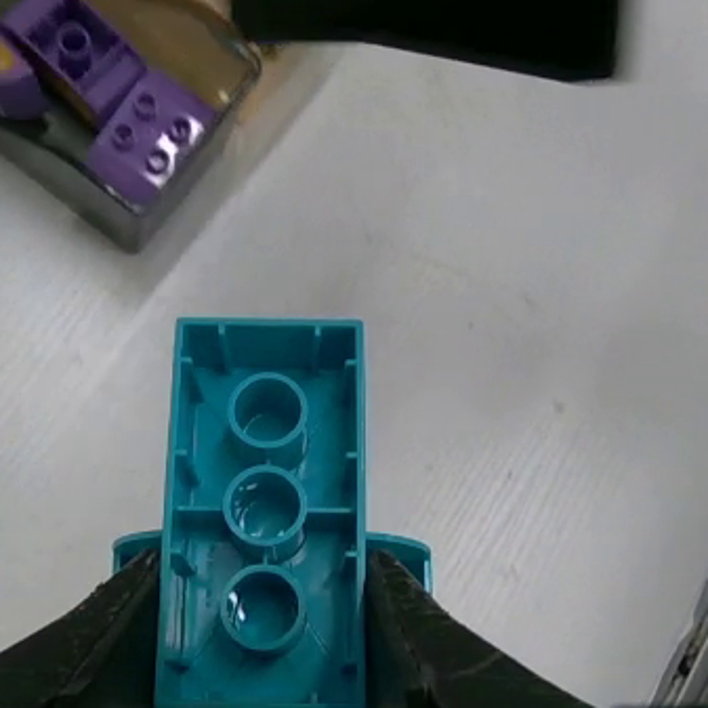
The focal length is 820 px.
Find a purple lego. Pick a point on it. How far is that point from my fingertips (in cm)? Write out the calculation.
Where the fingertips would meet: pixel (263, 565), depth ≈ 14.9 cm
Purple lego: pixel (156, 127), depth ≈ 32.6 cm
Ahead = object depth − fingertip depth = 32.6 − 14.9 = 17.7 cm
Right of the fingertips ≈ -5.0 cm
Down from the fingertips ≈ -15.5 cm
Distance = √(ahead² + right² + down²) = √(17.7² + (-5.0)² + (-15.5)²) = 24.1 cm
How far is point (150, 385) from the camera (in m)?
0.361
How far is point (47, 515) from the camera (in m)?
0.348
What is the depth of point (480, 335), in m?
0.400
